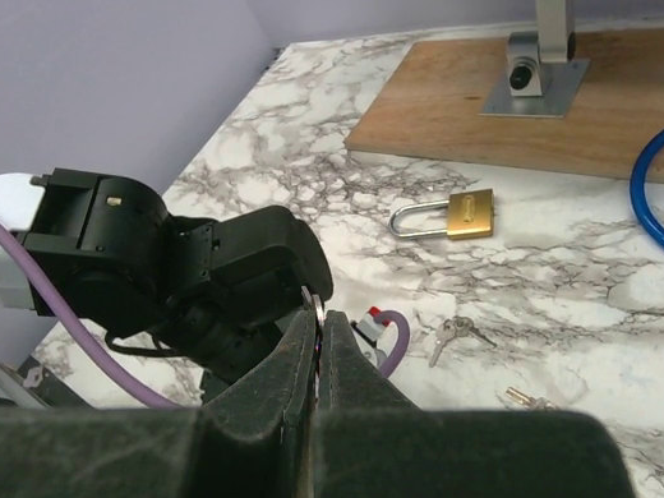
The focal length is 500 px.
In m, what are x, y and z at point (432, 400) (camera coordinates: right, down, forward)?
(0.086, 0.130, 0.425)

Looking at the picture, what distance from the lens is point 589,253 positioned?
0.443 m

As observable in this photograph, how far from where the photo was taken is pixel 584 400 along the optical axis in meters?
0.372

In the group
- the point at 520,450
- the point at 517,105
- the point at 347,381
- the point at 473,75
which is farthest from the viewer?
the point at 473,75

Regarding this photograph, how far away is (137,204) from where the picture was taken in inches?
11.60

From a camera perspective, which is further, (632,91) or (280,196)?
(280,196)

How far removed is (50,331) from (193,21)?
569 mm

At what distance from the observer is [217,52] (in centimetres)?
92.8

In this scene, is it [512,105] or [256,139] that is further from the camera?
[256,139]

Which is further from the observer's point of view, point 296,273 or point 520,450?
point 296,273

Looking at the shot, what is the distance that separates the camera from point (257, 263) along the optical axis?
0.296 m

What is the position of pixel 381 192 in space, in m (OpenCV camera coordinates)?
(0.060, -0.069, 0.611)

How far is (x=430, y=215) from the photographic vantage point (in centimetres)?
55.2

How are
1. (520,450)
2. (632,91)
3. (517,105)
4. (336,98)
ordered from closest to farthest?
(520,450) → (632,91) → (517,105) → (336,98)

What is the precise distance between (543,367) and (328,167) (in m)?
0.392

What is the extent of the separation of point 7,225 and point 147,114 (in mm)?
633

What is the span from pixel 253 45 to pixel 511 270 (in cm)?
74.0

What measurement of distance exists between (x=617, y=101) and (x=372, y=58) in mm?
406

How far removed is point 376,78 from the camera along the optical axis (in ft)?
2.521

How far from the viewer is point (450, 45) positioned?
0.716 m

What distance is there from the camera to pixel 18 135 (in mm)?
704

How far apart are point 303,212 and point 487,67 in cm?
30.4

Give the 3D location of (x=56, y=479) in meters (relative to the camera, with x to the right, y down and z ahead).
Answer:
(-0.017, 0.015, 0.032)
